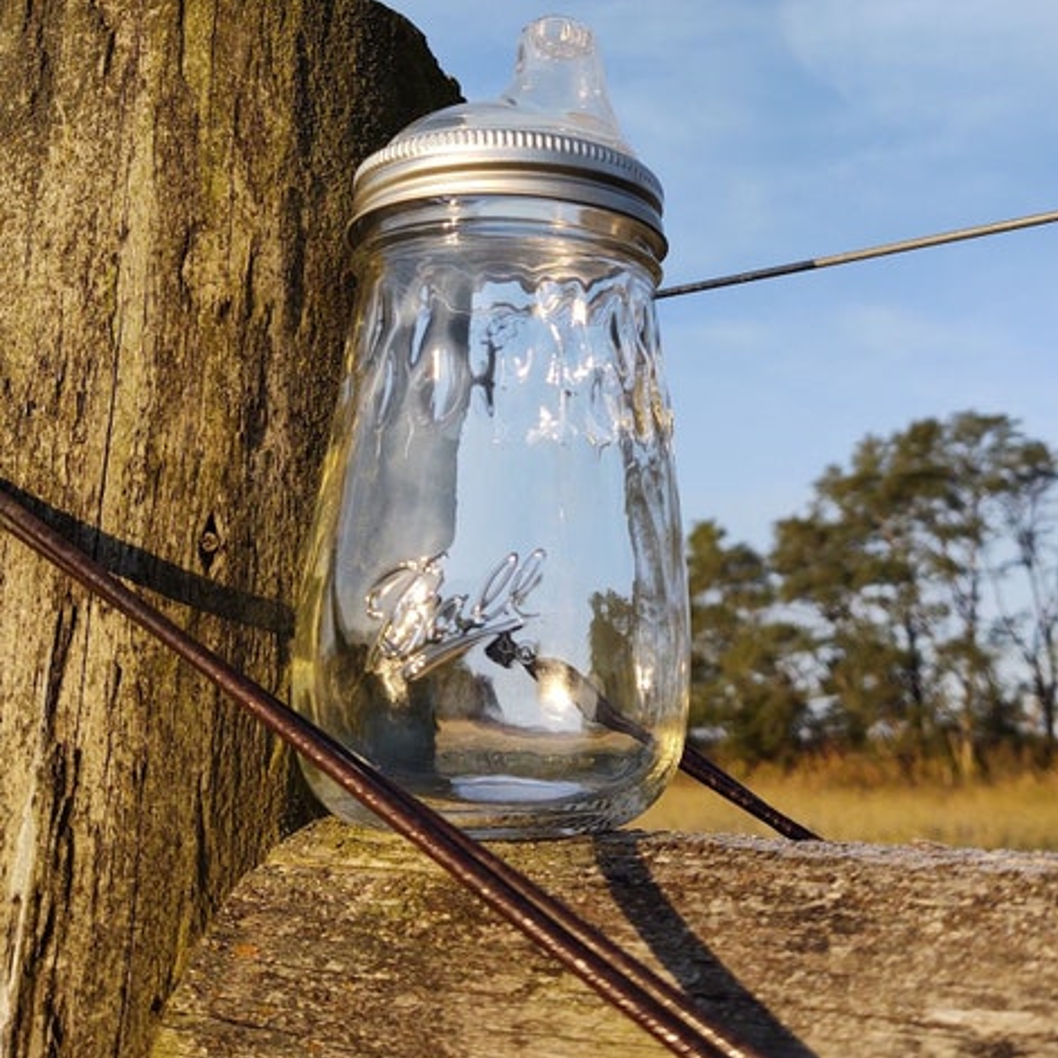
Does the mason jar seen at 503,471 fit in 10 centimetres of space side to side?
Yes.
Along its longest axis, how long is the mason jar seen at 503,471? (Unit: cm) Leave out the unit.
16.6
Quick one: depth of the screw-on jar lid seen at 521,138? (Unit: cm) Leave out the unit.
45.6
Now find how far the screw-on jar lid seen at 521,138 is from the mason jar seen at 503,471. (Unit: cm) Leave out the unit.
6.9
